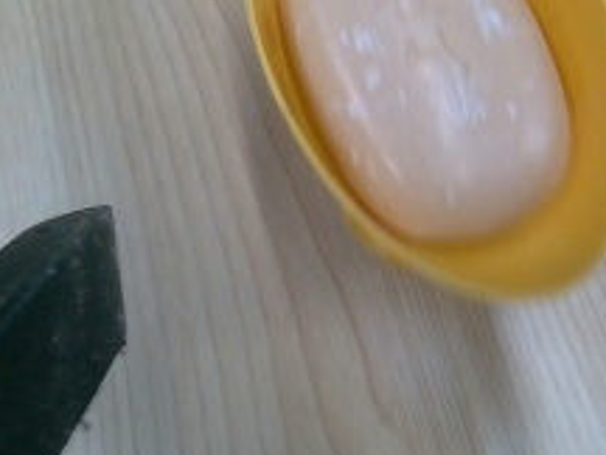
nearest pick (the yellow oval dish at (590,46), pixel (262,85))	The yellow oval dish at (590,46)
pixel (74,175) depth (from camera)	19.2 cm
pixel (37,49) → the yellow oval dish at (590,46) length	16.8 cm
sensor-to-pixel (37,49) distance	20.3 cm
